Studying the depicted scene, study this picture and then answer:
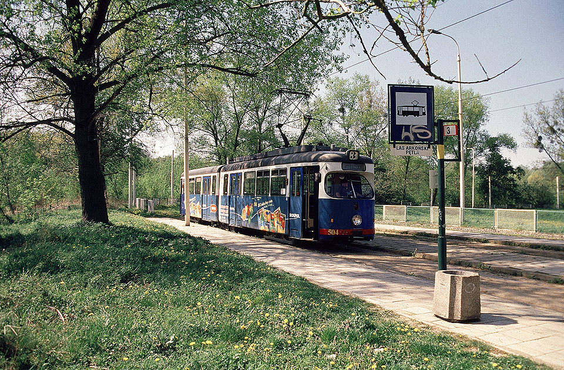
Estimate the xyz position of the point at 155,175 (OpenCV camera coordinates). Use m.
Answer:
(-15.83, -1.22, 54.53)

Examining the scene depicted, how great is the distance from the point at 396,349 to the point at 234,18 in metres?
12.4

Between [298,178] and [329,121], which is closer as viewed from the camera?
[298,178]

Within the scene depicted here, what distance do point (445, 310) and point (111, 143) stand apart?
28.6m

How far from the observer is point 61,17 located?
503 inches

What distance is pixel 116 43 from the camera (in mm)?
19578

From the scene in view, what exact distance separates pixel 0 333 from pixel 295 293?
419 cm

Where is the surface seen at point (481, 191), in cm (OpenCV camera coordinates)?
(2939, 100, 6394)

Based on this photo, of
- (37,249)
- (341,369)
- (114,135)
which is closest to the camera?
(341,369)

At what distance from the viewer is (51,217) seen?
17.6 m

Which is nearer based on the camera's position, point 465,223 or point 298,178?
point 298,178

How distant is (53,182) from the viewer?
51.2 feet

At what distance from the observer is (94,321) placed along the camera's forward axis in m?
5.23

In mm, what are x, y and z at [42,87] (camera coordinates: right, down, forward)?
(-8771, -3584, 15898)

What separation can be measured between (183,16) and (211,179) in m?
12.4

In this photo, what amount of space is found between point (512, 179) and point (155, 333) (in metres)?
65.6

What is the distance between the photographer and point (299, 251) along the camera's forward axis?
14.3 meters

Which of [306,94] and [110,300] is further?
[306,94]

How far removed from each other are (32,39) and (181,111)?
241 inches

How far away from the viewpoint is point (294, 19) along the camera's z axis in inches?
555

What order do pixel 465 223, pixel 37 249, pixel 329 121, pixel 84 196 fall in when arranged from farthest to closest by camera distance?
pixel 329 121 > pixel 465 223 > pixel 84 196 > pixel 37 249

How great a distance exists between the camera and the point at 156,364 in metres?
4.22

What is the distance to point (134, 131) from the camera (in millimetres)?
26828
